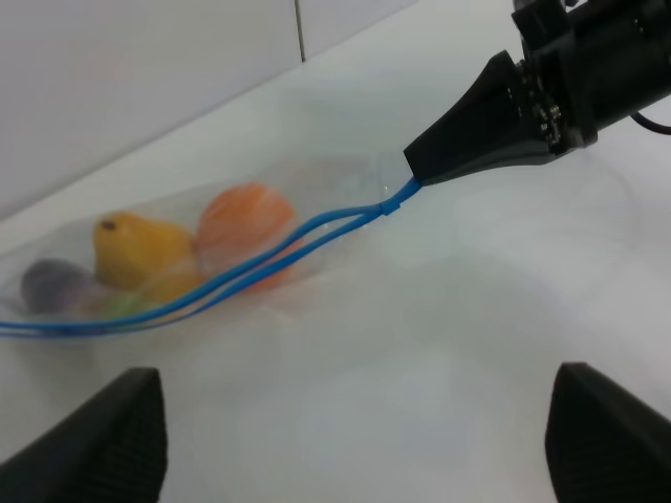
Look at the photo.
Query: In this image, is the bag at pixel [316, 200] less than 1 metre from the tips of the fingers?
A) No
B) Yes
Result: B
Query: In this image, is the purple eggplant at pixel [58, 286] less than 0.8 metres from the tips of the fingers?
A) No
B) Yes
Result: B
